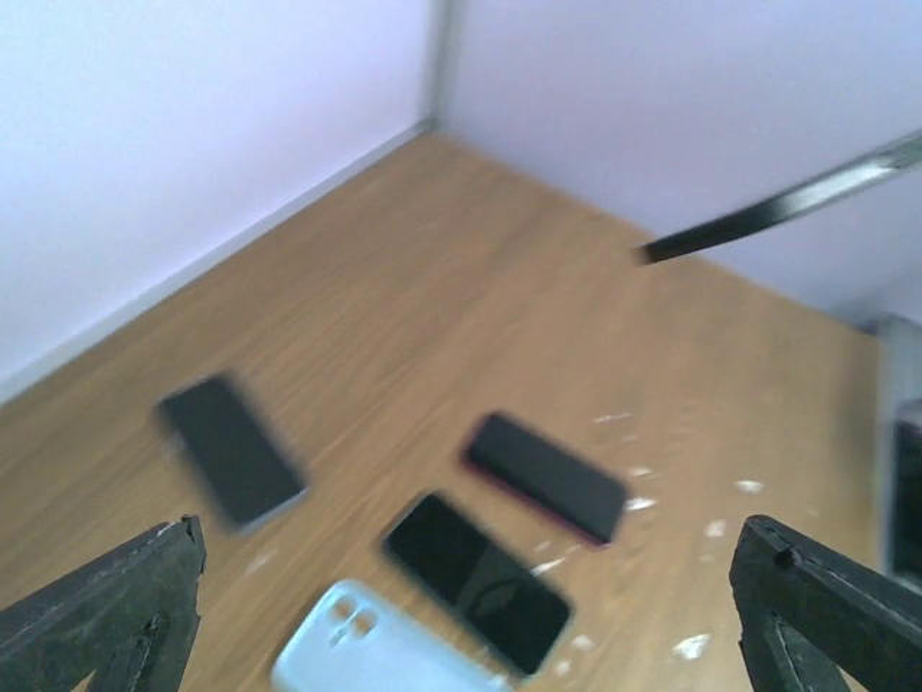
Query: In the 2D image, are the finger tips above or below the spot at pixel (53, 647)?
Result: Above
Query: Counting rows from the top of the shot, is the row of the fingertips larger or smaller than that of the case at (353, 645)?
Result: Smaller
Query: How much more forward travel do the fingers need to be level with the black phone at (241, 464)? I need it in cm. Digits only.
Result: 30.0
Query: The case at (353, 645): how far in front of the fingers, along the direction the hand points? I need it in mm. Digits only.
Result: 192
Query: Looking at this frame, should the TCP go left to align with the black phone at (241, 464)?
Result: Yes
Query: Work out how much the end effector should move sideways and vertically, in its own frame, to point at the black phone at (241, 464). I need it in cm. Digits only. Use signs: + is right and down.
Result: [-17.7, 20.6]
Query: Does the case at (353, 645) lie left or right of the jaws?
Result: left
